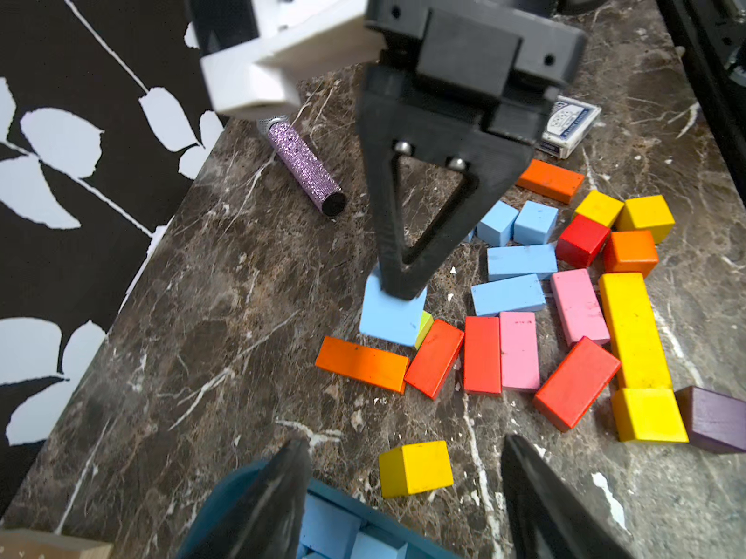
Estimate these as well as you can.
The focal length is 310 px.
**Question:** Avoiding the yellow block located at (415, 466): gripper up or down in frame?
**Answer:** Up

**Question:** To bring the yellow block located at (415, 466) to the blue cube located at (536, 222), should the robot move it toward the left or the right side of the image?
**Answer:** Right

**Question:** So if the blue cube located at (536, 222) were to go to where the blue block located at (514, 294) is, what's that move in the camera's left/right, up/down and forward/back?
**Answer:** Left 0.024 meters; down 0.062 meters; back 0.010 meters

